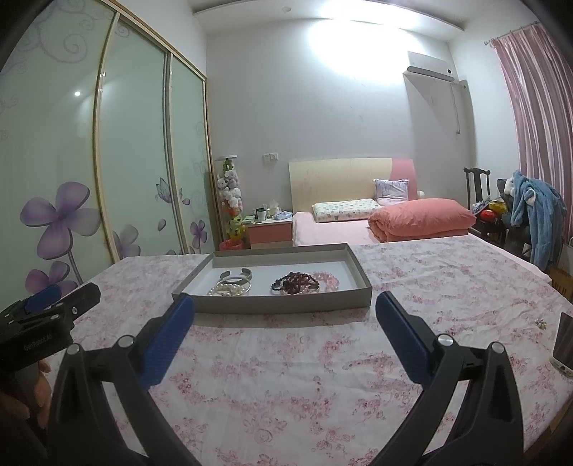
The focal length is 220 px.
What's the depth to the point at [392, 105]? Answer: Around 2.066 m
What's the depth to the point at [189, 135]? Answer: Around 1.838 m
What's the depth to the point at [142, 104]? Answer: Around 1.104 m
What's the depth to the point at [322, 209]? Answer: Around 2.079 m
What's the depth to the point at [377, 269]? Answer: Around 0.422 m
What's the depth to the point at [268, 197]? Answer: Around 2.435 m
